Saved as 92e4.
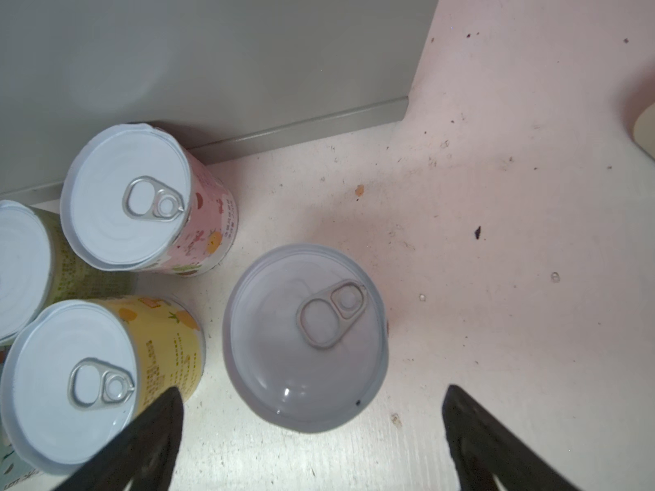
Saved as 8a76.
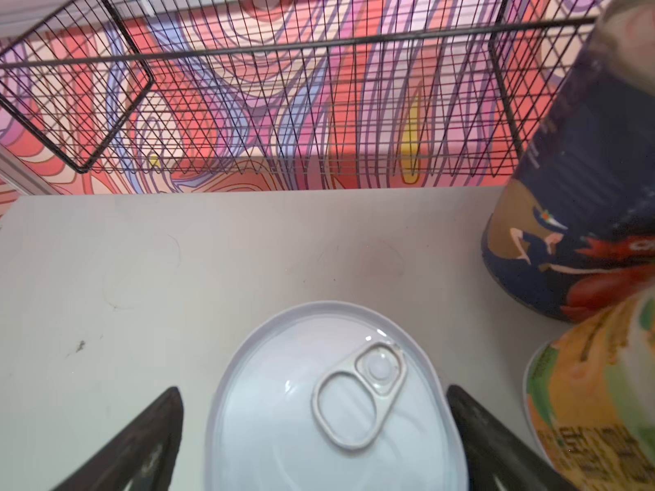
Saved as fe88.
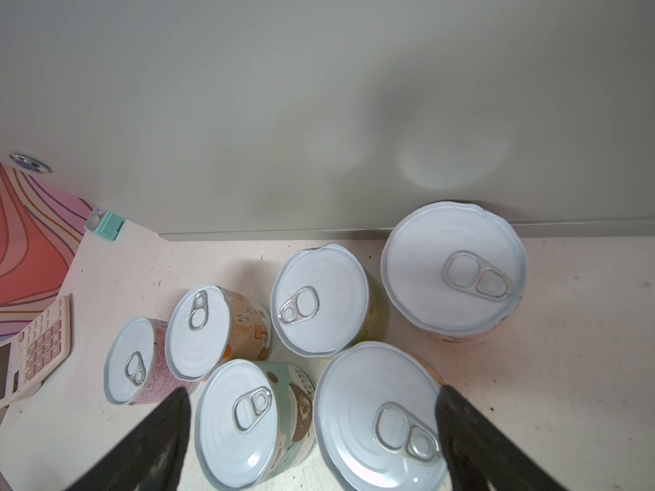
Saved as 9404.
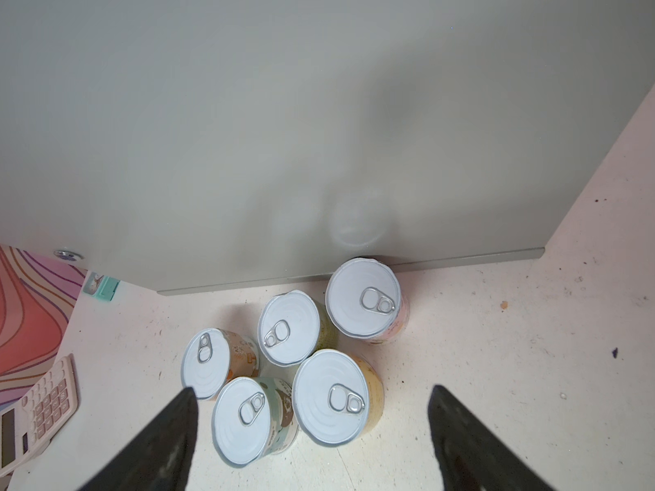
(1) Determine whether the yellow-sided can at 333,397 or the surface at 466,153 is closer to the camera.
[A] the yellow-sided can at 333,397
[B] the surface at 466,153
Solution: [B]
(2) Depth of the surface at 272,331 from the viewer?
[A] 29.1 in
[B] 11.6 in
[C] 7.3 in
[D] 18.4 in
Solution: [B]
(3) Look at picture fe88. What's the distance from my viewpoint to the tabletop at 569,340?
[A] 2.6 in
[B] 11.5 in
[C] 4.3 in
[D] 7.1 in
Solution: [D]
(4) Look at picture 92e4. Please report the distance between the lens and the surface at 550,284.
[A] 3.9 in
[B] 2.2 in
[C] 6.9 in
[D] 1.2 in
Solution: [C]
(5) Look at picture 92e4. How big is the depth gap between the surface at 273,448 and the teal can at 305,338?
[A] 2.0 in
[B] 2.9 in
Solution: [A]
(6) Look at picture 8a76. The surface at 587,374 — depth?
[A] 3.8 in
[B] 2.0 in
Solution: [A]
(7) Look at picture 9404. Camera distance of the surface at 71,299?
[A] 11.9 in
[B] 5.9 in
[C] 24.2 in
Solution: [C]
